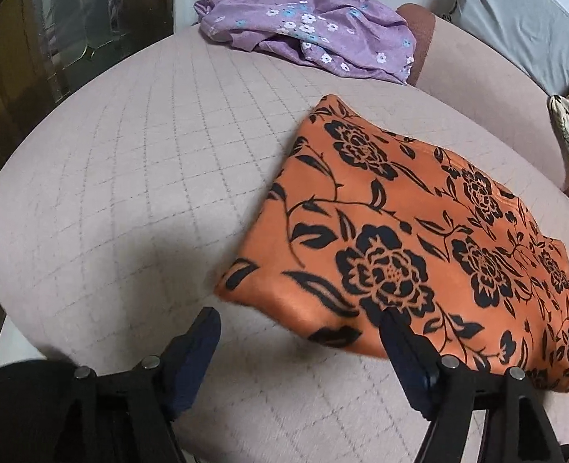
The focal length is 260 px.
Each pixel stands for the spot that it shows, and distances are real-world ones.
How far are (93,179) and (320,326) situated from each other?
0.242 meters

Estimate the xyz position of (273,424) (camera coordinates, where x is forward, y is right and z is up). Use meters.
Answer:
(0.121, -0.008, -0.114)

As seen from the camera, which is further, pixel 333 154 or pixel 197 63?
pixel 197 63

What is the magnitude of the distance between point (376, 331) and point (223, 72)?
406 millimetres

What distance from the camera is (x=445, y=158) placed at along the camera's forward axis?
258 mm

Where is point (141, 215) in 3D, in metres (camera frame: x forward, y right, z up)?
(0.182, -0.115, 0.014)

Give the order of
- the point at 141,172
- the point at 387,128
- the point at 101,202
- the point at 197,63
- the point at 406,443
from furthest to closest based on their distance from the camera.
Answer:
the point at 197,63
the point at 387,128
the point at 141,172
the point at 101,202
the point at 406,443

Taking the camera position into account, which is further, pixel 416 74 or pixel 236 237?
pixel 416 74

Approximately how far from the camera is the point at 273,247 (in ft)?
0.469

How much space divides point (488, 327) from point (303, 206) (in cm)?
16.3

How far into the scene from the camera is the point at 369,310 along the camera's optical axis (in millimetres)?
140

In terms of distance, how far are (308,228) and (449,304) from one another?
0.367ft

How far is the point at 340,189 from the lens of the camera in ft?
0.600

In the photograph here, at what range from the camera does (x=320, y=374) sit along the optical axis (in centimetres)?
14.0

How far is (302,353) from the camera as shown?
0.146m

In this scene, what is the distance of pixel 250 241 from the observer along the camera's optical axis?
145 mm

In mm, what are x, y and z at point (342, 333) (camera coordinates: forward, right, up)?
(131, 32, -56)

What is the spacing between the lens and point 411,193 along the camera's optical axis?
7.93 inches

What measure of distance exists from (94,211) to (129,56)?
0.481 metres

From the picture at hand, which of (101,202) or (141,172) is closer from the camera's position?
(101,202)

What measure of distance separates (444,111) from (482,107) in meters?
0.166

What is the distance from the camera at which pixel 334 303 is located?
136 millimetres

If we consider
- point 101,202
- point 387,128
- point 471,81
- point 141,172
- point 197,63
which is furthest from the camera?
point 471,81
